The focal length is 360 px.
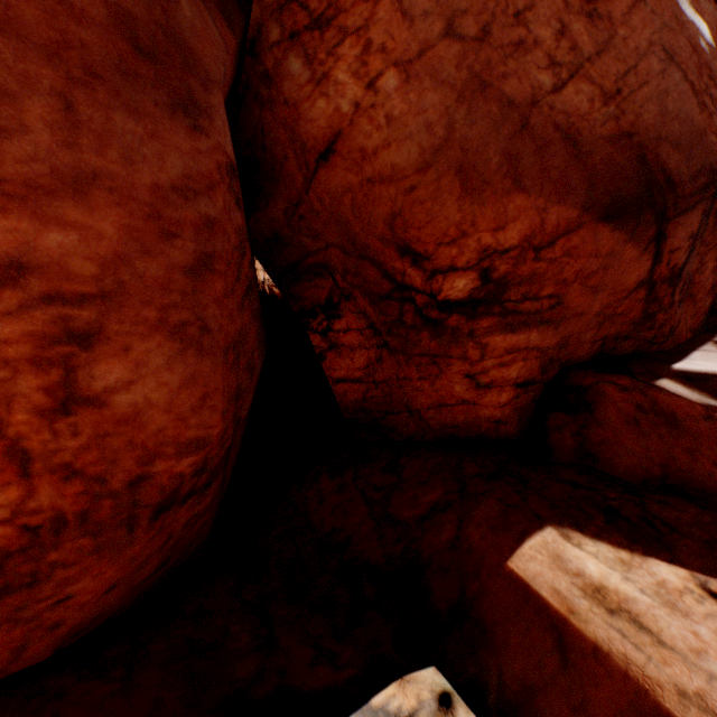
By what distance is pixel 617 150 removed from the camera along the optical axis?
5.39m

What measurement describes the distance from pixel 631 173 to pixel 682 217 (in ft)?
4.27

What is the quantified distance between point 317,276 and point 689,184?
6112 mm

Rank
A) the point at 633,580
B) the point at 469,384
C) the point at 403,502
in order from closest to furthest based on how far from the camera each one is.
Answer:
1. the point at 633,580
2. the point at 403,502
3. the point at 469,384

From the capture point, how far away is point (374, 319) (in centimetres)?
666

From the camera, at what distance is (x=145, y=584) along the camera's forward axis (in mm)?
3967

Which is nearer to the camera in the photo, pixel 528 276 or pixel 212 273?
pixel 212 273

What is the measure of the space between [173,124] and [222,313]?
1.68m

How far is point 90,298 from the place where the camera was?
8.85 feet

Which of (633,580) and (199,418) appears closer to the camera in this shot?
(199,418)

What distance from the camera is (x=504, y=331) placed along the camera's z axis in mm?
5957

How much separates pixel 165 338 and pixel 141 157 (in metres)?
1.49

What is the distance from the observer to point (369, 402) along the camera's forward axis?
292 inches

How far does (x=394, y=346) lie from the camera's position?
682 centimetres

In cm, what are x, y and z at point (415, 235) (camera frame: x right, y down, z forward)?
(86, -187, 546)

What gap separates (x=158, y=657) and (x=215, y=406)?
2.34 metres

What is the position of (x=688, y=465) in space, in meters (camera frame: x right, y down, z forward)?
(5.06, 1.64, 5.50)

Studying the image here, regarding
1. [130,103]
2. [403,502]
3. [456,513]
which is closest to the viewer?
[130,103]

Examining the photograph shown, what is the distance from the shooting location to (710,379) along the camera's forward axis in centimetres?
616

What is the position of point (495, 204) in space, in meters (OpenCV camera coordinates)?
(1.99, -2.24, 5.20)

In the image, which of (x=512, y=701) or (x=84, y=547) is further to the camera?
(x=512, y=701)

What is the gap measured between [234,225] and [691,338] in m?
9.08

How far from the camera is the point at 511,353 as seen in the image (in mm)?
6125
